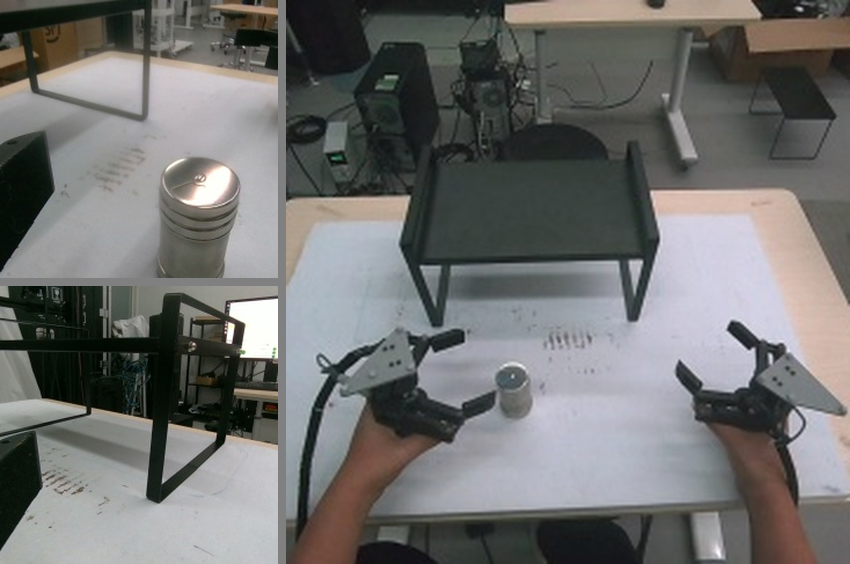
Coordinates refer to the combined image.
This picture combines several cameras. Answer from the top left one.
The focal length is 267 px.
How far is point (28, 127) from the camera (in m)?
0.33
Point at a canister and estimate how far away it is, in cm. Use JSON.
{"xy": [200, 221], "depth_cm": 12.3}
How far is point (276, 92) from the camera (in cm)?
45.7
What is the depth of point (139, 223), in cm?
20.8
